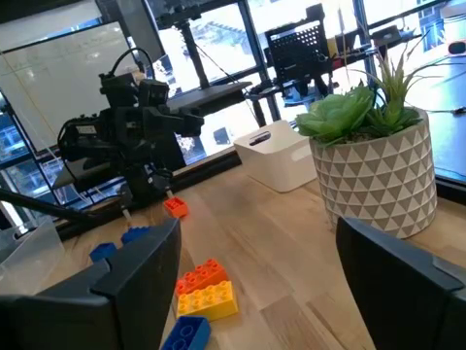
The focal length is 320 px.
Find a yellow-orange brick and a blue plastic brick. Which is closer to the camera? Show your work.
Yellow-orange brick: at (210, 302), depth ≈ 33.7 cm
Blue plastic brick: at (194, 335), depth ≈ 30.0 cm
Compare the depths: 30.0 < 33.7
Answer: blue plastic brick
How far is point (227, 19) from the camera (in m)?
3.418
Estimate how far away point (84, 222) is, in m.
0.713
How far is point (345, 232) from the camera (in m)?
0.100
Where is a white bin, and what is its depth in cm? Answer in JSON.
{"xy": [275, 156], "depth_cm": 53.5}
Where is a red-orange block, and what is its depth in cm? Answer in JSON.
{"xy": [208, 275], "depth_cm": 38.4}
